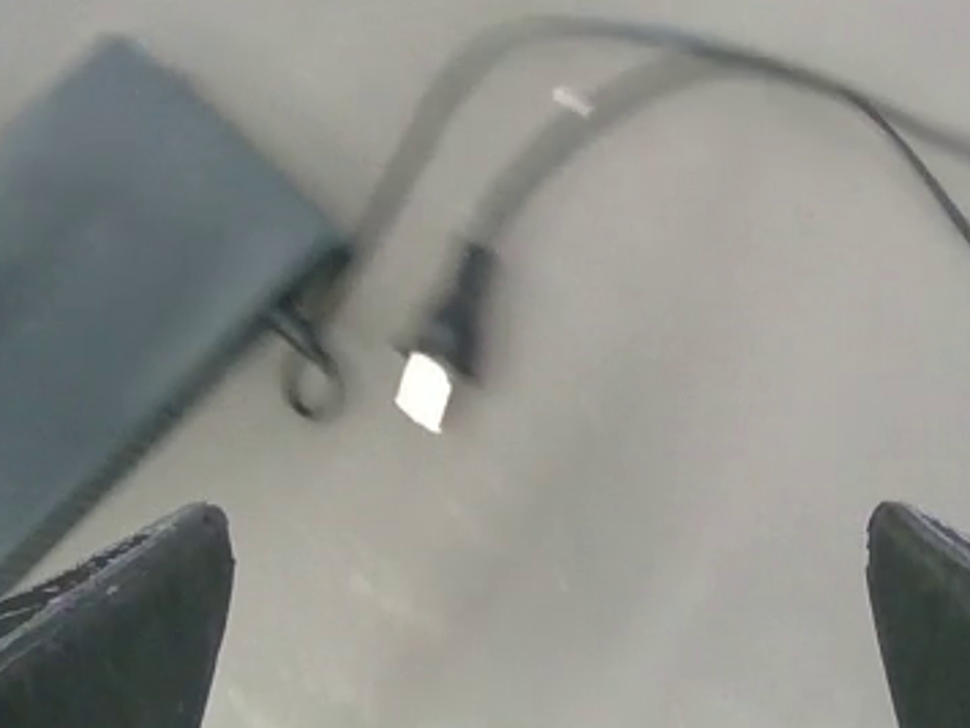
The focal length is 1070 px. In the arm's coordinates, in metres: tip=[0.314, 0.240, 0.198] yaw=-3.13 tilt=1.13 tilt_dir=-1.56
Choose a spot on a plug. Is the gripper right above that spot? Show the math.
Plug: pixel (445, 358)
Spot straight below the gripper: (549, 601)
Gap right in the picture ≈ -0.034 m
Gap up in the picture ≈ 0.076 m
Picture right, in the arm's axes = (cos(yaw), sin(yaw)) = (cos(-3.13), sin(-3.13)) = (-1.000, -0.012)
Picture up, in the arm's axes = (-sin(yaw), cos(yaw)) = (0.012, -1.000)
Move = gap right × picture right + gap up × picture up = -0.034 × (-1.000, -0.012) + 0.076 × (0.012, -1.000) = (0.035, -0.076) m
New position = tip + move = (0.314, 0.240) + (0.035, -0.076) = (0.349, 0.164) m
Distance to move = √(0.035² + (-0.076)²) = 0.084 m
Lined up (within 0.02 m)? 0.084 ≥ 0.02, so no
